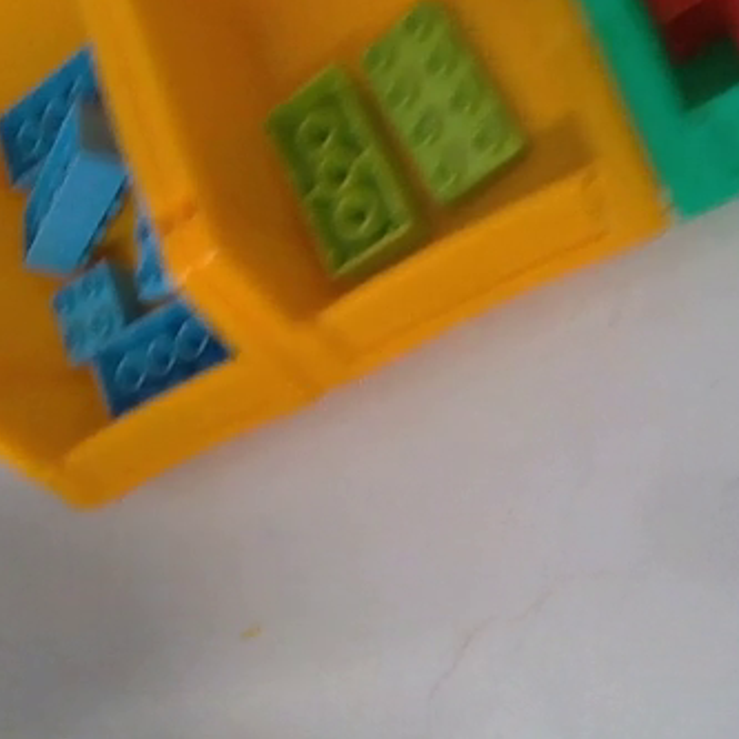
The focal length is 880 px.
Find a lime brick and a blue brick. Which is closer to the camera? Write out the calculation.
Lime brick: at (447, 112), depth ≈ 28.2 cm
Blue brick: at (96, 305), depth ≈ 34.6 cm
Comparison: 28.2 < 34.6
Answer: lime brick
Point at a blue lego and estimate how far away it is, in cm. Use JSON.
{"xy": [83, 183], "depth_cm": 32.5}
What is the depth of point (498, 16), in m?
0.28
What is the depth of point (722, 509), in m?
0.26
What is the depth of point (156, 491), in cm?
36.7
